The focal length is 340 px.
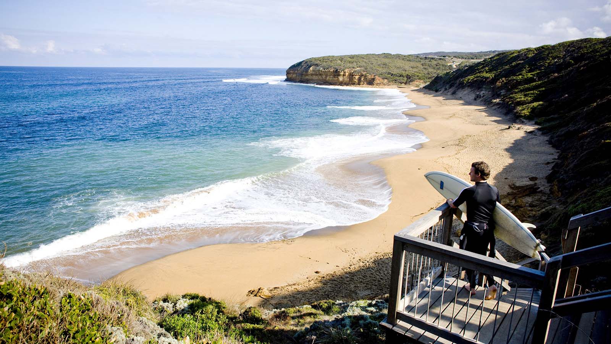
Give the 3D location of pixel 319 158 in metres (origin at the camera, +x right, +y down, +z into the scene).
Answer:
(0.75, -0.75, 18.83)

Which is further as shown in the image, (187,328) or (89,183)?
(89,183)

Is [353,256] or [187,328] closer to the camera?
[187,328]

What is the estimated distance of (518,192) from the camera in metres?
11.4

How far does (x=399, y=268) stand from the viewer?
329cm

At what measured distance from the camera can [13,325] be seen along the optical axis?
111 inches

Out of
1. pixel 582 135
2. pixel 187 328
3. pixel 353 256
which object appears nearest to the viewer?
pixel 187 328

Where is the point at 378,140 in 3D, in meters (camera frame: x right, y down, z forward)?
(5.01, -2.18, 23.23)

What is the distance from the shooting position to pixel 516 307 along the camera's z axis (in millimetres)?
3574

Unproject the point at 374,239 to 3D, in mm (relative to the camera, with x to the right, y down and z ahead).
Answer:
(1953, 1910, 9609)

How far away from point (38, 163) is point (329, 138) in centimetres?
1705

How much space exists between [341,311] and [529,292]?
269 centimetres

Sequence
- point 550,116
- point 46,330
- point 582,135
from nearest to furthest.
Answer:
point 46,330 < point 582,135 < point 550,116

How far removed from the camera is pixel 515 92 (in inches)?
1201

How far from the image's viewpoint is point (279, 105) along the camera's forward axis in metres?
44.7

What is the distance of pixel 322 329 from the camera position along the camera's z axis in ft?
16.0

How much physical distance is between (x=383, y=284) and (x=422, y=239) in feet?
14.5

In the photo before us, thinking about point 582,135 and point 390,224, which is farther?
point 582,135

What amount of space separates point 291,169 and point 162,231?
743cm

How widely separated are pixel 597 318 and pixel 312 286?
5126mm

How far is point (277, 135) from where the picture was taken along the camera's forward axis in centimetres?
2575

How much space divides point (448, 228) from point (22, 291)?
177 inches

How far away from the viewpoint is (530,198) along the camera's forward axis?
10656 mm
